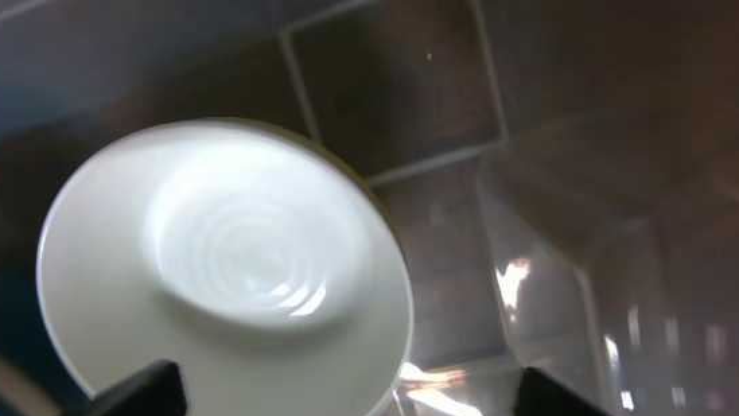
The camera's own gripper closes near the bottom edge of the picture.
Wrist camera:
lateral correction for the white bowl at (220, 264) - left
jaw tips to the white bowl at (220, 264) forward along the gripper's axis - 8.5 cm
